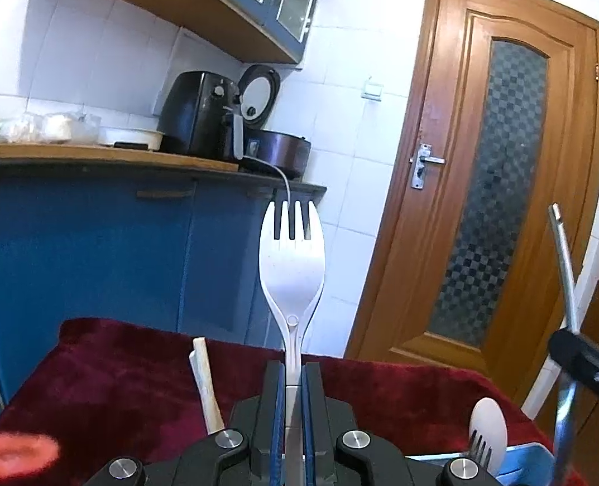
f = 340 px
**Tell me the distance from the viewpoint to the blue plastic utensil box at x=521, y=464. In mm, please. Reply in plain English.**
The blue plastic utensil box at x=521, y=464 is at a depth of 145 millimetres.

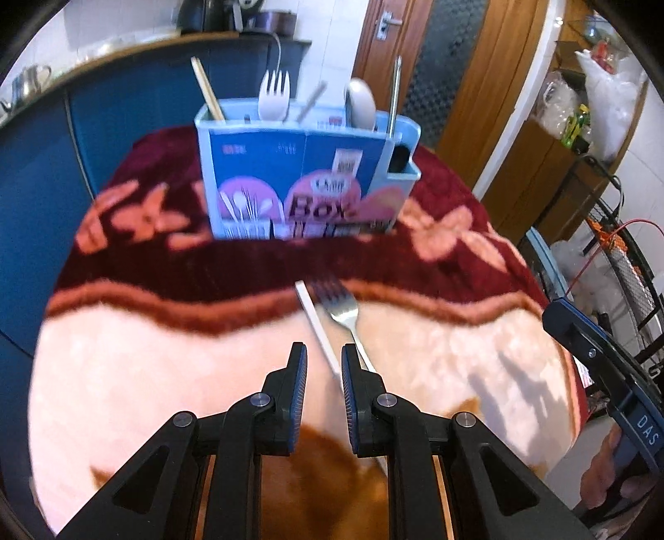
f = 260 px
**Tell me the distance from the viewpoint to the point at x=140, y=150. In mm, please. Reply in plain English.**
The point at x=140, y=150 is at a depth of 301 millimetres.

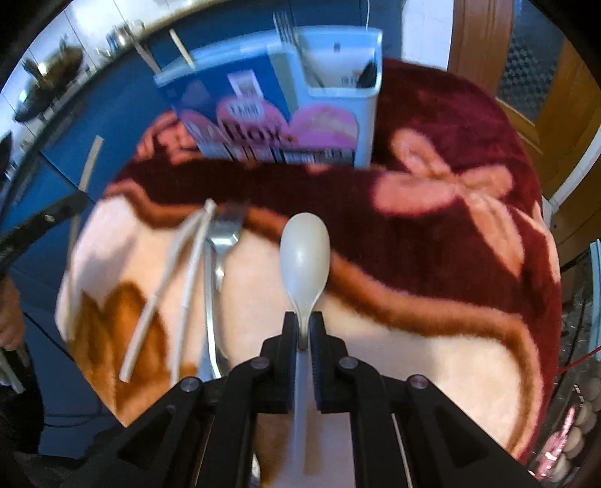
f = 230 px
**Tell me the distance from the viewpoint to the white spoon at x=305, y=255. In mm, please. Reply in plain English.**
The white spoon at x=305, y=255 is at a depth of 125 millimetres.

